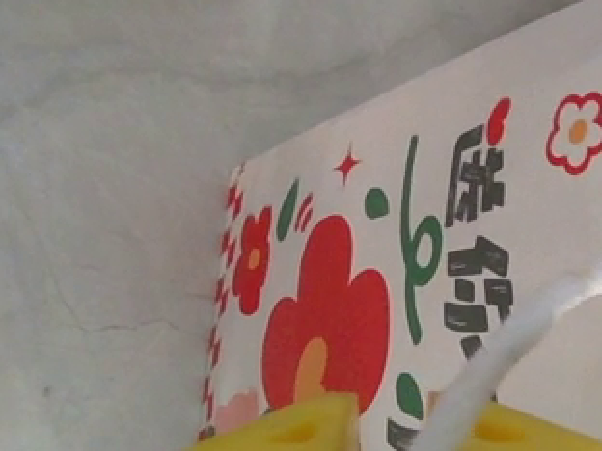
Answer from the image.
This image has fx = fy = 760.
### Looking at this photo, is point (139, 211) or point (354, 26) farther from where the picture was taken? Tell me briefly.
I'd go with point (354, 26).

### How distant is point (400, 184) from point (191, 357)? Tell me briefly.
About 7.5 inches.

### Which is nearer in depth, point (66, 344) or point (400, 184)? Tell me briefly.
Should be point (400, 184).

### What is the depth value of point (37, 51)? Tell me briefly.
It's roughly 13.7 inches from the lens.

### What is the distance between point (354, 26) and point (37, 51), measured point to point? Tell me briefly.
They're about 6.6 inches apart.

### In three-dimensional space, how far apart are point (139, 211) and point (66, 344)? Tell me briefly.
Approximately 2.6 inches.

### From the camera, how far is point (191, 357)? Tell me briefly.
Depth: 14.4 inches.

